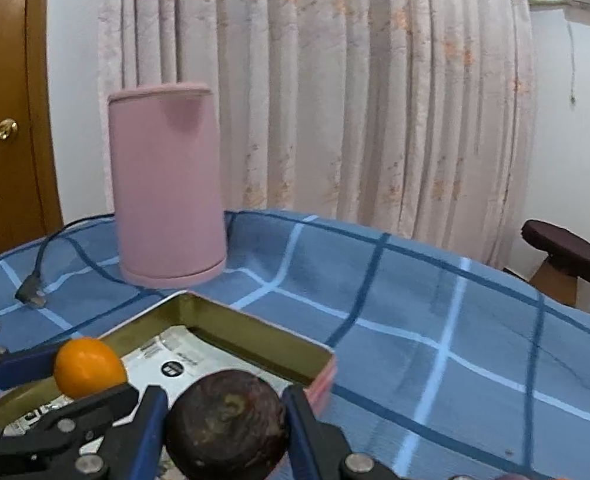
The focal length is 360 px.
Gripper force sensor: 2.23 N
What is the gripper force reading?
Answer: The gripper force reading is 2.23 N.
Find which of the pink tin at pixel column 280, row 338 and the blue checked cloth at pixel column 438, row 326 lies farther from the camera.
Answer: The blue checked cloth.
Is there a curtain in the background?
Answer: Yes, there is.
Which one is less deep in the scene, the spot at pixel column 339, row 105 or the spot at pixel column 449, row 219?
Answer: The spot at pixel column 339, row 105.
Let me know the depth of the point at pixel column 165, row 191.
Answer: Approx. 35.9 cm.
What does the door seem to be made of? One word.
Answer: Wood
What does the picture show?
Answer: A gripper holds a dark round object near an open tin with a small orange ball-like item by it, on a blue checked cloth with a pink cylinder and a curtain behind.
